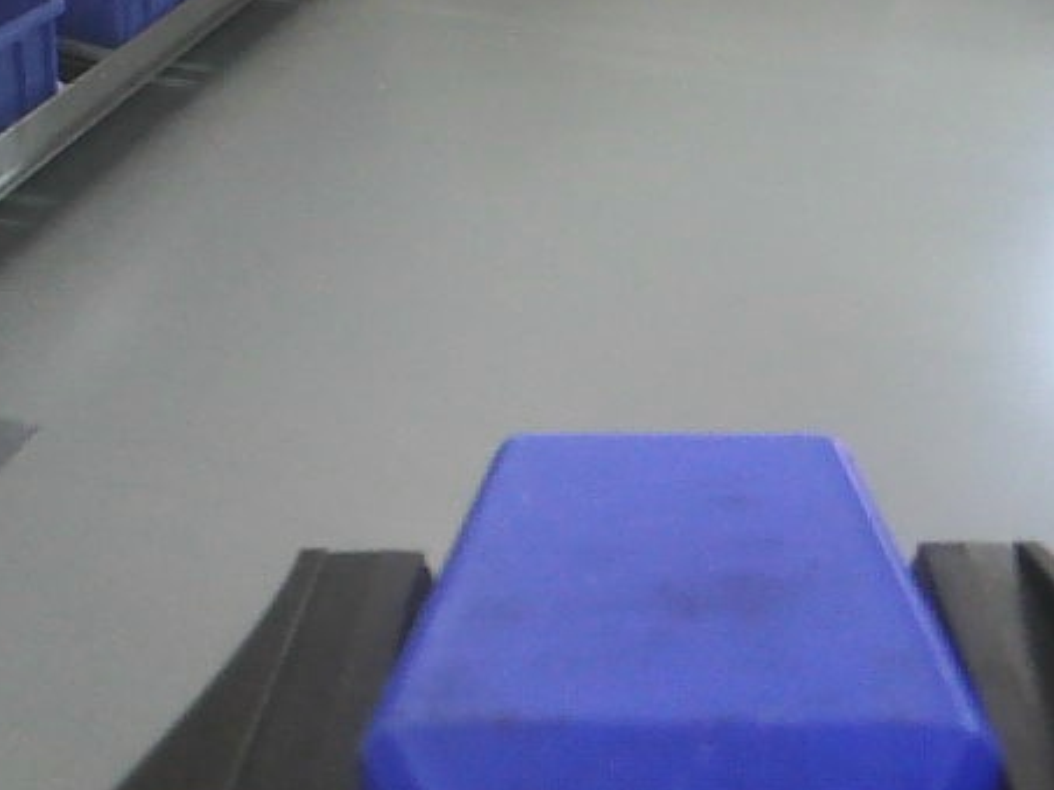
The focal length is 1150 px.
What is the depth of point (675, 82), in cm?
255.8
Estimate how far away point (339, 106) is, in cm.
236.0
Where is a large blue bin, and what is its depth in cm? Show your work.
Location: (679, 688)
Edge pixels: (395, 672), (961, 672)
Apparent size = 961 - 395 = 566 px
Physical size: about 4.3 cm
Depth = focal length * physical size / apparent size = 1150 * 4.3 / 566 = 8.7 cm
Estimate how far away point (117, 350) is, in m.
1.688
